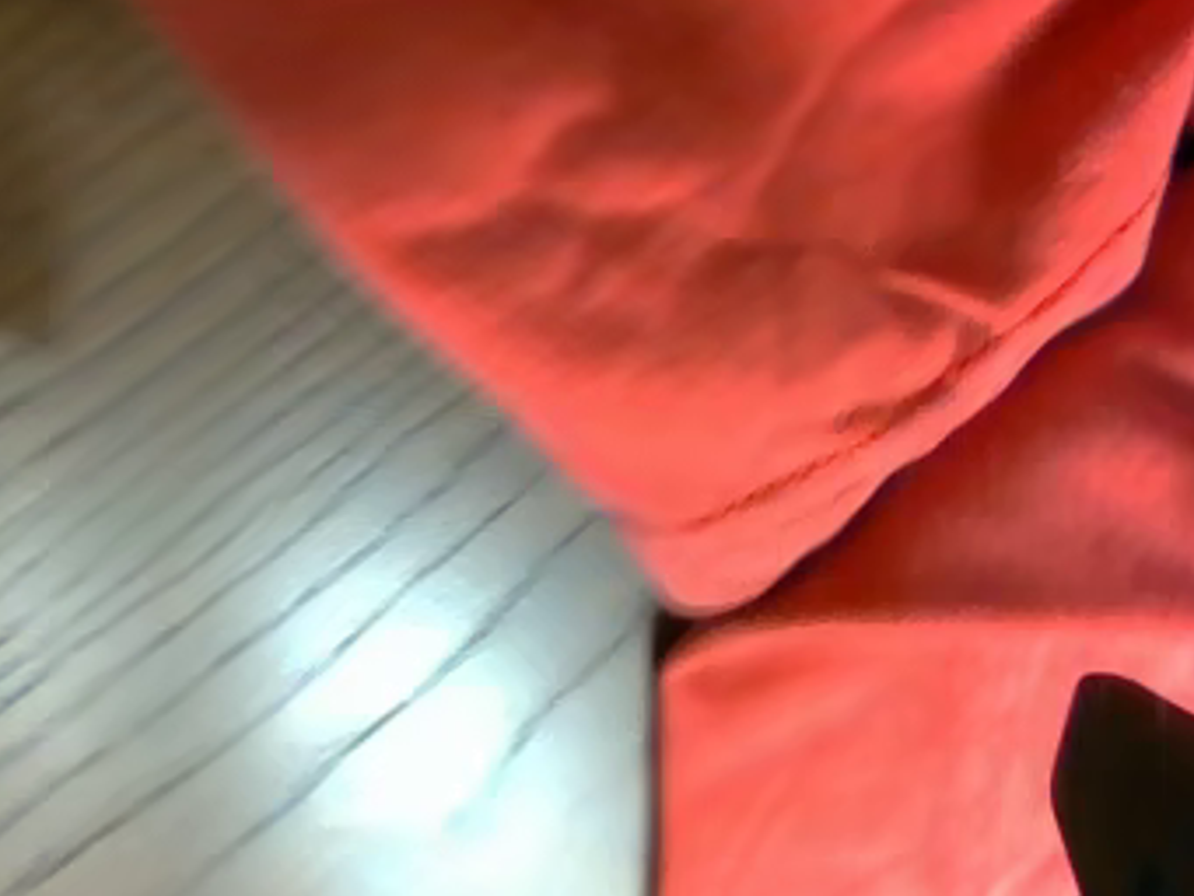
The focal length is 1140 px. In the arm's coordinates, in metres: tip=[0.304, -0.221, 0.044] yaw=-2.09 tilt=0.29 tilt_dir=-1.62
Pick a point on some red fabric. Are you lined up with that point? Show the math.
Red fabric: at (719, 33)
Spot straight below the gripper: (377, 509)
Gap right in the picture ≈ 0.034 m
Gap up in the picture ≈ 0.059 m
Picture right, in the arm's axes = (cos(yaw), sin(yaw)) = (cos(-2.09), sin(-2.09)) = (-0.496, -0.868)
Picture up, in the arm's axes = (-sin(yaw), cos(yaw)) = (0.868, -0.496)
Move = gap right × picture right + gap up × picture up = 0.034 × (-0.496, -0.868) + 0.059 × (0.868, -0.496) = (0.034, -0.059) m
Target = tip + move = (0.304, -0.221) + (0.034, -0.059) = (0.338, -0.280) m
Length of the move = √(0.034² + (-0.059)²) = 0.068 m
Lined up (within 0.02 m)? 0.068 ≥ 0.02, so no
